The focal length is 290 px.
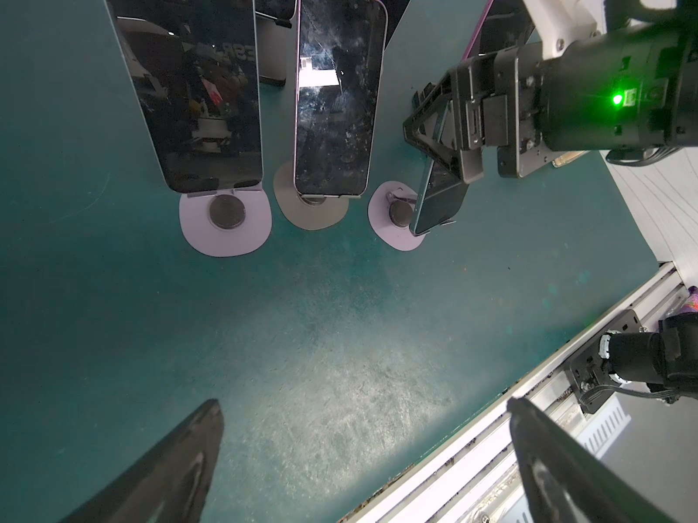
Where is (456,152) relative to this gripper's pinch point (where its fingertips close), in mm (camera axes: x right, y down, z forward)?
(72, -119, 104)

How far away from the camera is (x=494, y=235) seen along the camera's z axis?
16.36 inches

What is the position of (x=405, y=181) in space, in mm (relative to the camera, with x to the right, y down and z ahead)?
(75, -101, 385)

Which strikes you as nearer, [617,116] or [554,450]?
[554,450]

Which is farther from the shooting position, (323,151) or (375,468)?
(375,468)

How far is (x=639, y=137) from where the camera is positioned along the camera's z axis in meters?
0.13

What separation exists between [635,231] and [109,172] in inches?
32.12

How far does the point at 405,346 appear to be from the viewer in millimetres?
331

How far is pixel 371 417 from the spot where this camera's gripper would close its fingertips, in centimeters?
23.0

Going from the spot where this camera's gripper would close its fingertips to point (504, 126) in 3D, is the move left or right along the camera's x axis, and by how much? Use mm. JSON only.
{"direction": "right", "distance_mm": 87}

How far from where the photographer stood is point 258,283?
29.6cm

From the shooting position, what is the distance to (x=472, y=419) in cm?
34.1

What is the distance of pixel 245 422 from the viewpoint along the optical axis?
0.876 ft

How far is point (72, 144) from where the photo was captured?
0.27 metres

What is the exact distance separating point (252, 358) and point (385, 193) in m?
0.23

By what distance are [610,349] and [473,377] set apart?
233 mm

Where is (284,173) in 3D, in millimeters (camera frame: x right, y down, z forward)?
(-72, -93, 331)

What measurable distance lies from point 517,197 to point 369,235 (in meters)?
0.27

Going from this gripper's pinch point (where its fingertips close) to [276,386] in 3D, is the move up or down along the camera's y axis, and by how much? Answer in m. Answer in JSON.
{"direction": "down", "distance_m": 0.060}

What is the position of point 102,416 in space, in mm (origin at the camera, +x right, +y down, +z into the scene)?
(-187, 110, 238)

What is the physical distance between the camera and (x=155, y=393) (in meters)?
0.25

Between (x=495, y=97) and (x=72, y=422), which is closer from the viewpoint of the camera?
(x=495, y=97)

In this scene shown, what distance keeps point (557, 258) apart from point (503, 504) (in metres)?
0.33

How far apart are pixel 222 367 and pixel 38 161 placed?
0.23 metres

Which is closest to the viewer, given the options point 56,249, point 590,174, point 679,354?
point 56,249

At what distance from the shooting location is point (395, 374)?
0.32m

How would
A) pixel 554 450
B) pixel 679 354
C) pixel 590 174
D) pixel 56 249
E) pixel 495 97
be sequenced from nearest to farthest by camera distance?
1. pixel 554 450
2. pixel 495 97
3. pixel 56 249
4. pixel 679 354
5. pixel 590 174
